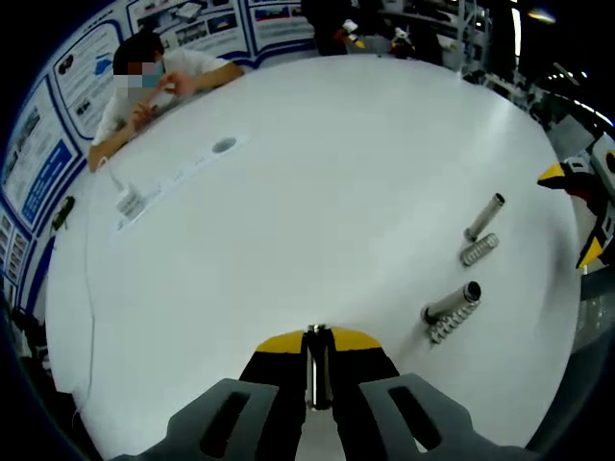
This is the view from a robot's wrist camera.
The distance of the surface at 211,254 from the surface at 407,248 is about 0.17 m.
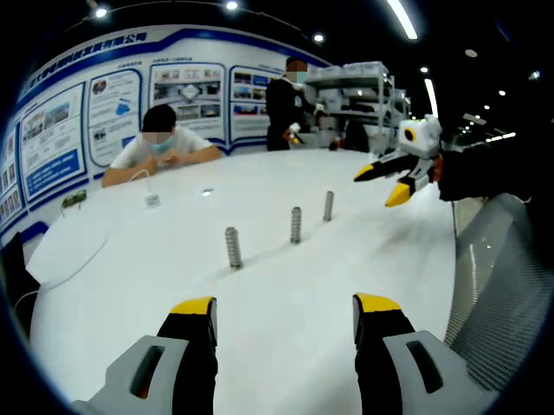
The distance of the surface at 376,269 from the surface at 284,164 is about 0.70 m.
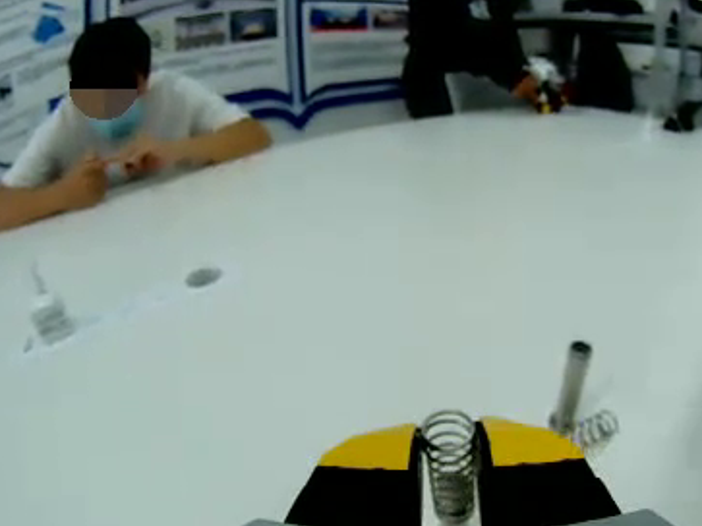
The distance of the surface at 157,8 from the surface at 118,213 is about 1.48 m.
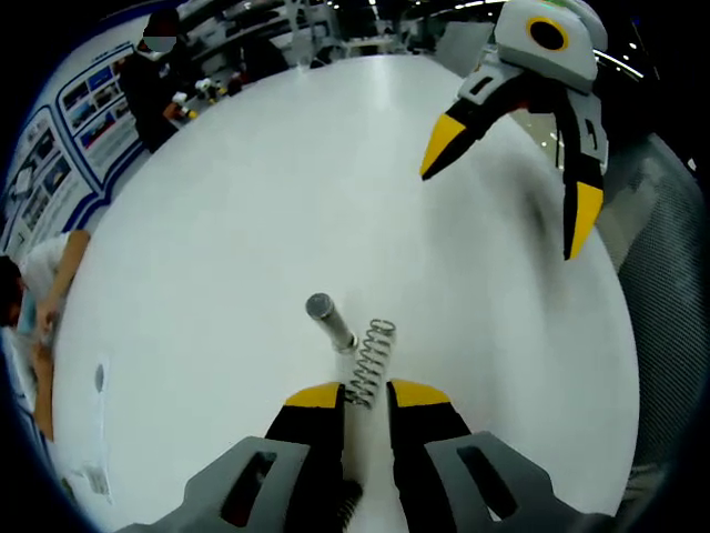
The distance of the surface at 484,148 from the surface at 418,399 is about 0.30 m.
